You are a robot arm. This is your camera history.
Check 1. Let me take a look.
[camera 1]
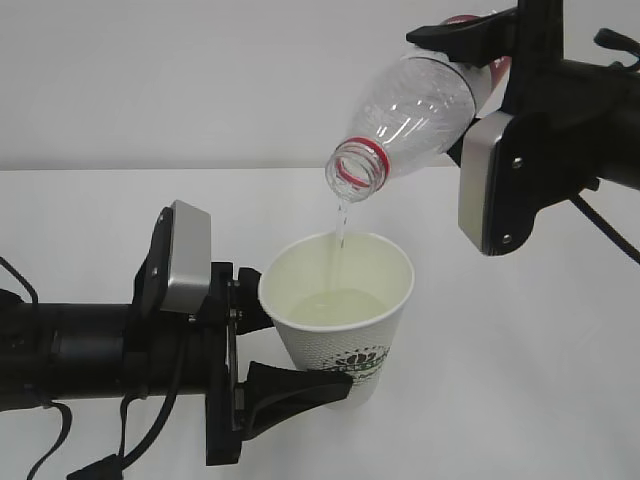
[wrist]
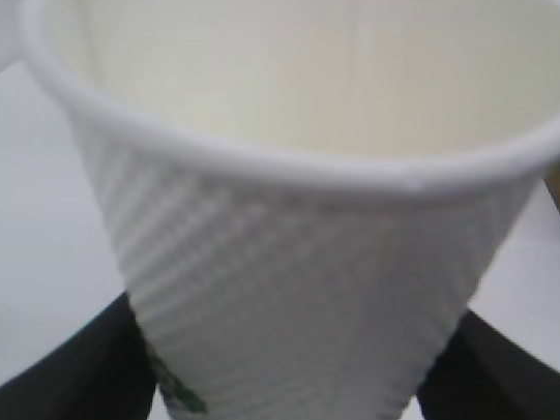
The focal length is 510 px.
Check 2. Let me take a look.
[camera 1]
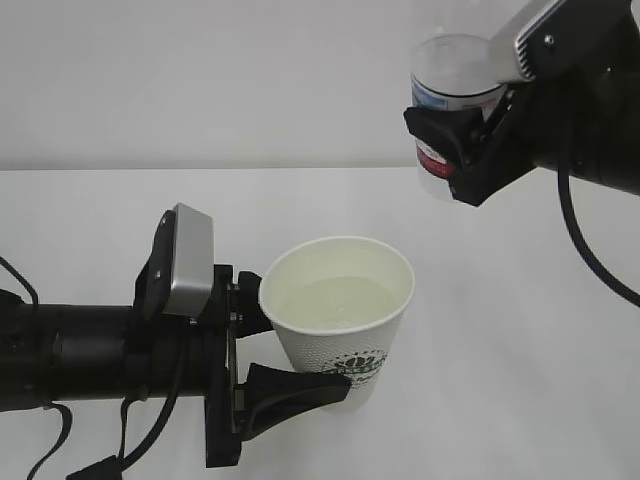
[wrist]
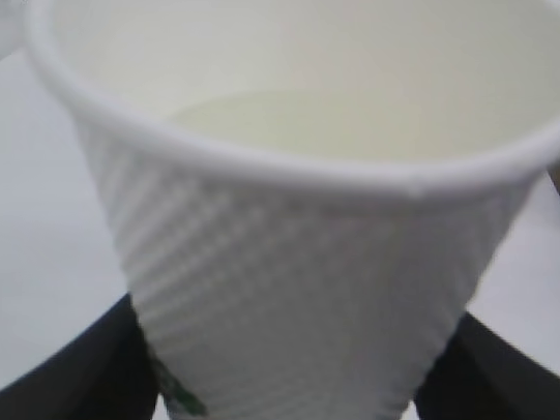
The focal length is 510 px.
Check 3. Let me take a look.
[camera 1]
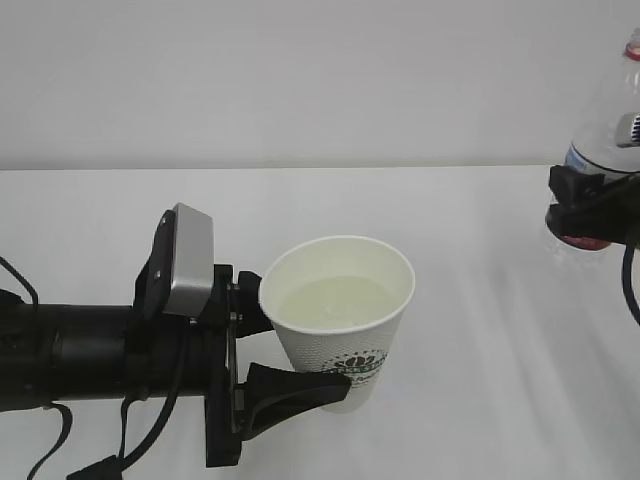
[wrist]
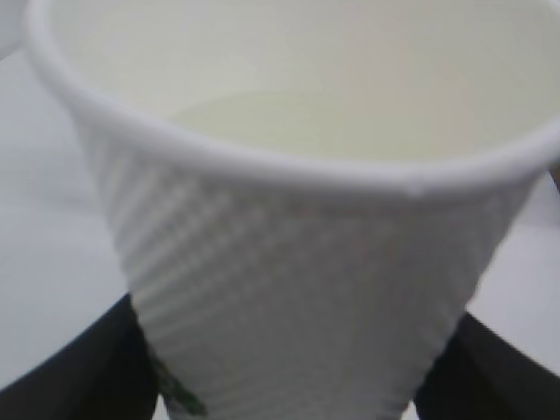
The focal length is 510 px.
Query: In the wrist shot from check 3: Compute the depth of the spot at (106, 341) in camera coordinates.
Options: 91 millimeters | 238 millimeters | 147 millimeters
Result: 91 millimeters
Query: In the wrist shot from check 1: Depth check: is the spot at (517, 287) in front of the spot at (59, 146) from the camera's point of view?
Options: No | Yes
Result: Yes
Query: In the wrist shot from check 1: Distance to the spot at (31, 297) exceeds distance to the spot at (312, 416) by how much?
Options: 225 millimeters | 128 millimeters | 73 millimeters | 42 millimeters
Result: 225 millimeters
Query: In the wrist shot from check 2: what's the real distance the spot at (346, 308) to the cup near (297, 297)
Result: 7 millimeters.
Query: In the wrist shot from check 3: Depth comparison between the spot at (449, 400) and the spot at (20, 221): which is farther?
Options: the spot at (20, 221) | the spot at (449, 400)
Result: the spot at (20, 221)
